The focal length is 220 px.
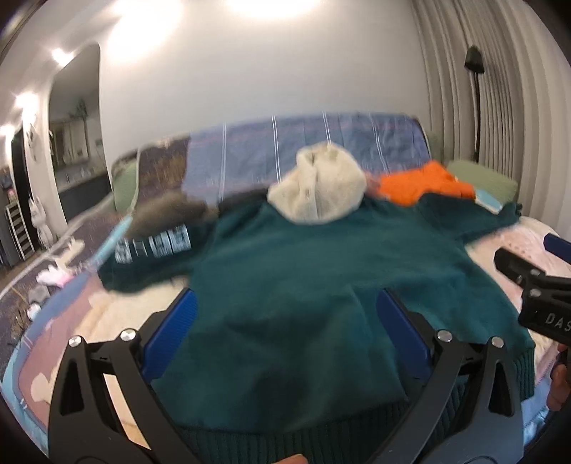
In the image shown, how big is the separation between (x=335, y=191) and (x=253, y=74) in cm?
116.7

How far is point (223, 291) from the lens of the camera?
1.039 ft

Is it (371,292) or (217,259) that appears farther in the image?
(217,259)

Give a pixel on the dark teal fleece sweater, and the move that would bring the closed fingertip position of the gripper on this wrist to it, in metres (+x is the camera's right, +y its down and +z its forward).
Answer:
(303, 303), offset (0.022, 0.065, 0.140)

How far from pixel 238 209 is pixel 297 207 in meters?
0.142

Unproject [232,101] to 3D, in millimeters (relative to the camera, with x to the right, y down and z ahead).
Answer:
(-350, -812, 1225)

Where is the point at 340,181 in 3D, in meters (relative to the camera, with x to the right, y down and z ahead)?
(0.131, -0.111, 0.516)

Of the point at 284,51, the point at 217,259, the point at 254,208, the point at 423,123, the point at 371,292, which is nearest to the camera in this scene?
the point at 371,292

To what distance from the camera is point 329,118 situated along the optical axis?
1.195 m

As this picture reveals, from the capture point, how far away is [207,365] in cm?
19.9

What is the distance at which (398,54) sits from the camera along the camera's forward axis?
1.095m

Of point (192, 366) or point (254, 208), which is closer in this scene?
point (192, 366)

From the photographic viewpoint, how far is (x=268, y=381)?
0.181 metres

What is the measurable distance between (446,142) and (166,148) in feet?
6.484

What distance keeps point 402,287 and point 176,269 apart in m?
0.396

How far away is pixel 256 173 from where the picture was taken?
1156 mm

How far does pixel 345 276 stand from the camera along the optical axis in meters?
0.334

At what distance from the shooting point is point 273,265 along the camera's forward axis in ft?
1.252
